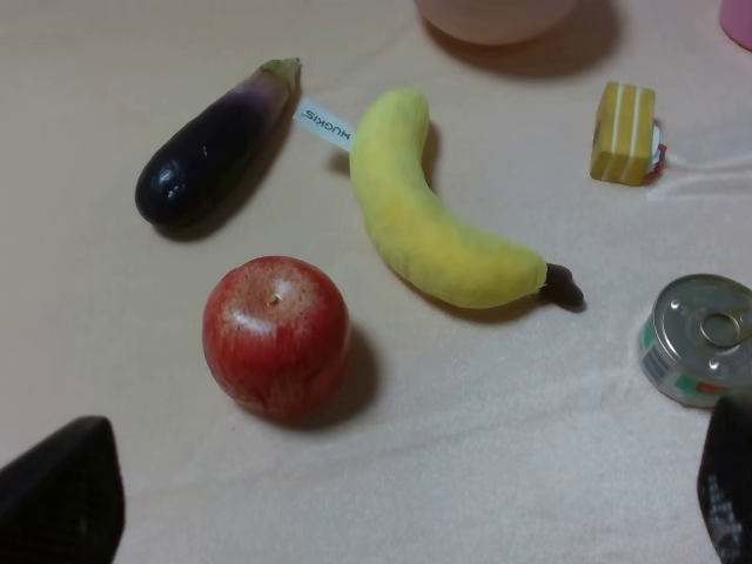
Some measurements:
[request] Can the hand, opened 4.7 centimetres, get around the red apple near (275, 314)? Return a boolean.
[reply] False
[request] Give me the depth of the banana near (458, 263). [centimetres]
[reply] 38.3 centimetres
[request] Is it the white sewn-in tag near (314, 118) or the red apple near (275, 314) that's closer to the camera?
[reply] The red apple
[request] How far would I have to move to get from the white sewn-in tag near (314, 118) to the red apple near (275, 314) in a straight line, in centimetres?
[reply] 16.3 centimetres
